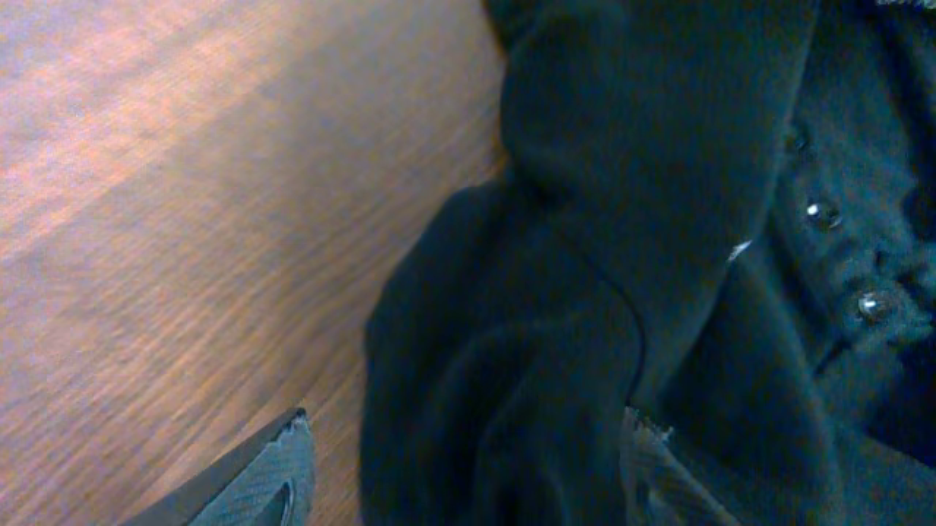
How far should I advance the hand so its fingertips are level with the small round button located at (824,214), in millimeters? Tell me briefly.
Still 106 millimeters.
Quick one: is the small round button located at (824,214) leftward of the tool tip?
No.
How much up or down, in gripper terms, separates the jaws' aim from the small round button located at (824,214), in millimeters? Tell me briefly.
About 8 millimeters up.
